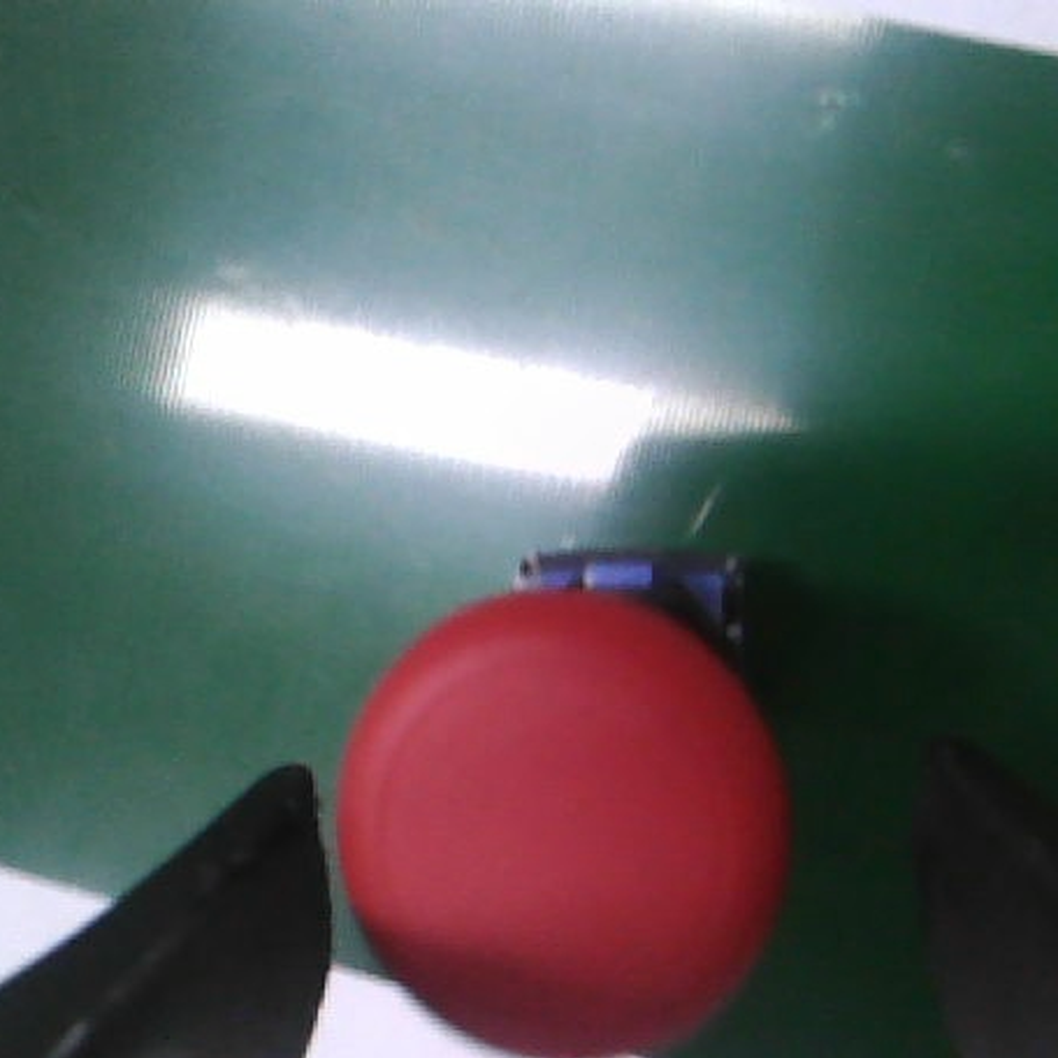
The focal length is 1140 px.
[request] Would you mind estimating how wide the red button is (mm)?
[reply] 38 millimeters
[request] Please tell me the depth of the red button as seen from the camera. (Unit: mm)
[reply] 93 millimeters
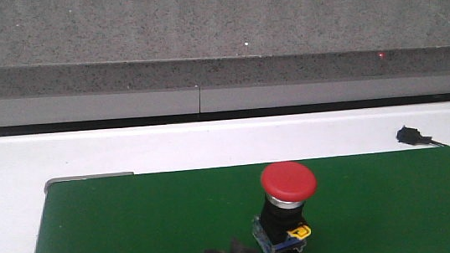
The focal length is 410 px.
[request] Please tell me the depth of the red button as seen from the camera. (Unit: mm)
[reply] 274 millimeters
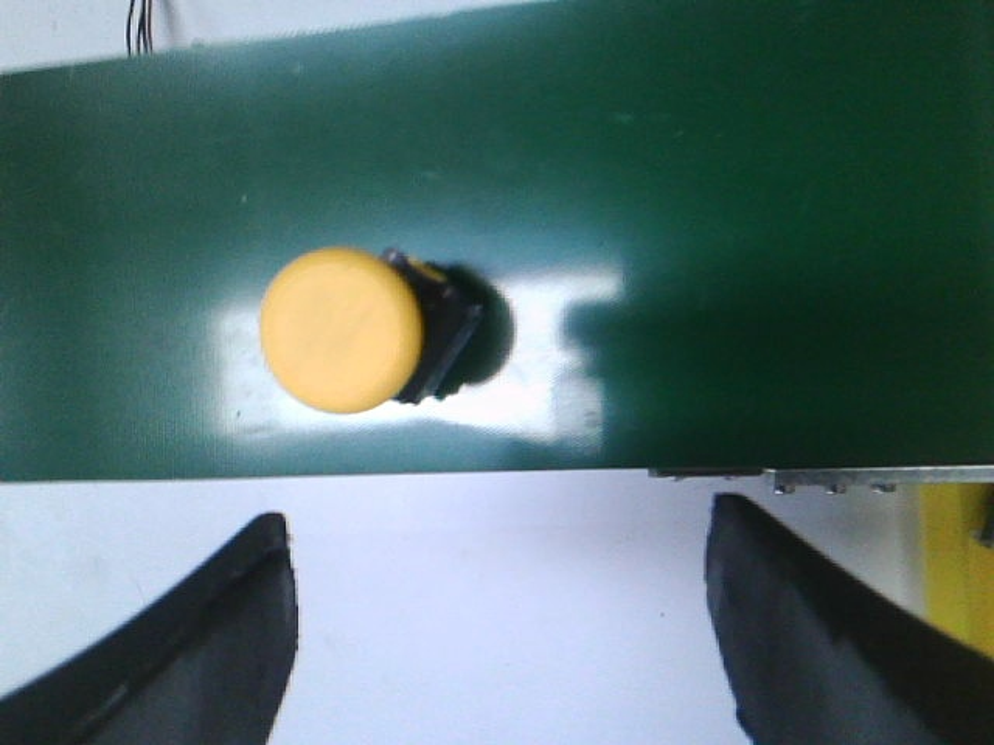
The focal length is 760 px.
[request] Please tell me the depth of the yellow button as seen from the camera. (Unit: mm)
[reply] 176 millimeters
